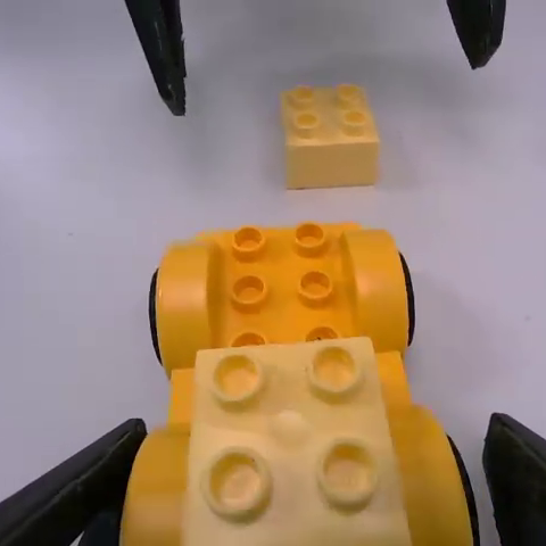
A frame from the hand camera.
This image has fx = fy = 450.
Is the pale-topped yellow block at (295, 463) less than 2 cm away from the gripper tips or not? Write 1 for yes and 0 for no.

0

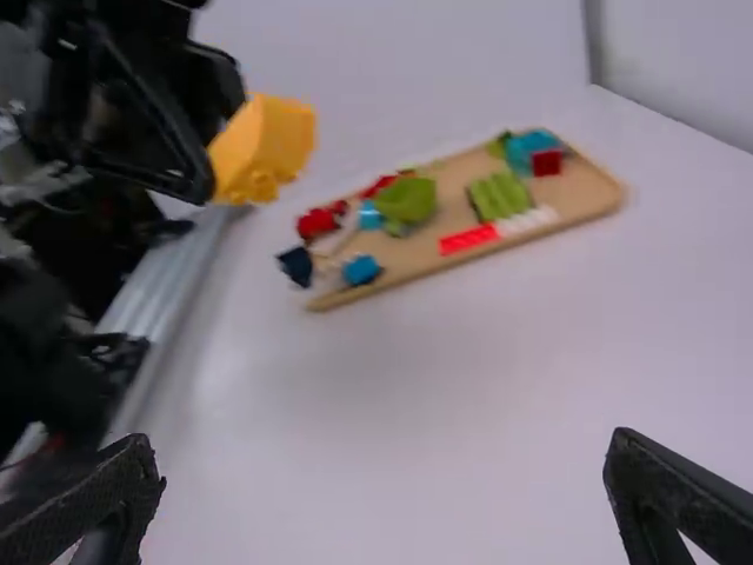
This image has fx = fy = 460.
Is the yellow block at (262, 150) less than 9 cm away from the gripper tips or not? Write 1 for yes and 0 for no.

0

